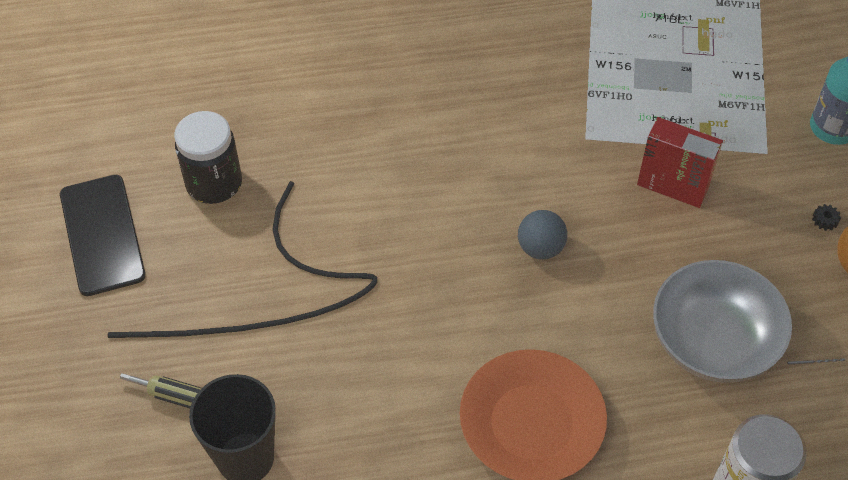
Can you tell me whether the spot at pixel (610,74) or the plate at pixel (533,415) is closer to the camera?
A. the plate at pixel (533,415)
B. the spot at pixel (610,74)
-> A
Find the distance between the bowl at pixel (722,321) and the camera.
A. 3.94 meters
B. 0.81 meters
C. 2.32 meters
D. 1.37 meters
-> D
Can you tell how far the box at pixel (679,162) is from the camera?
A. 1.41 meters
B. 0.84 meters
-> A
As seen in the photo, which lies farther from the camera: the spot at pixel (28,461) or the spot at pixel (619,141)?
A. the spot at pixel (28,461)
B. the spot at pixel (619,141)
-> B
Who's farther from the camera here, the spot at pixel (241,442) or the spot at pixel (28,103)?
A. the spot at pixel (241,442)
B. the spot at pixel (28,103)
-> B
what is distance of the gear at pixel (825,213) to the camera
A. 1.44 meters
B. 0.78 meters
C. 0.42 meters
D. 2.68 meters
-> A
